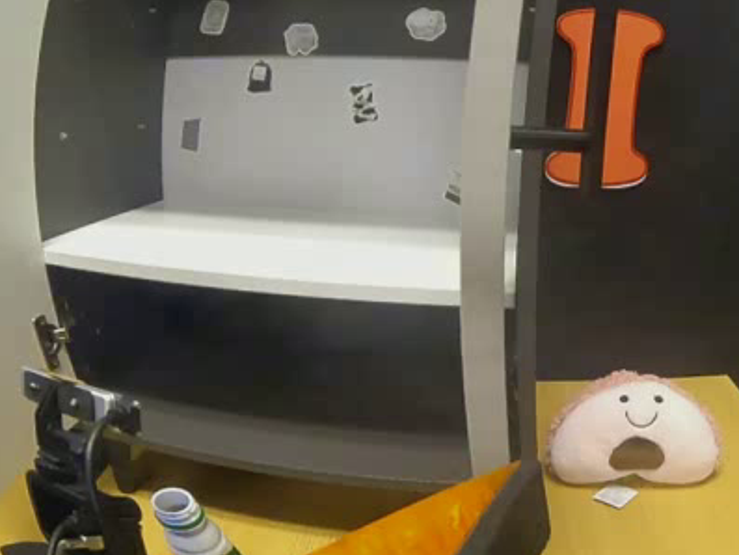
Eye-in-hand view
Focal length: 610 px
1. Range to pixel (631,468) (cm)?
~63.5 cm.
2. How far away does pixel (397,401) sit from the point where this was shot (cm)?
~69.6 cm.
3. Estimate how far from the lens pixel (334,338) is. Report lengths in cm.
~87.5 cm.
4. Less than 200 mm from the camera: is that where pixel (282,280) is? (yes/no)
No.
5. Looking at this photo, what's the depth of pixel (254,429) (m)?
~0.649 m.
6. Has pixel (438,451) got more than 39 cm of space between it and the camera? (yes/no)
Yes.
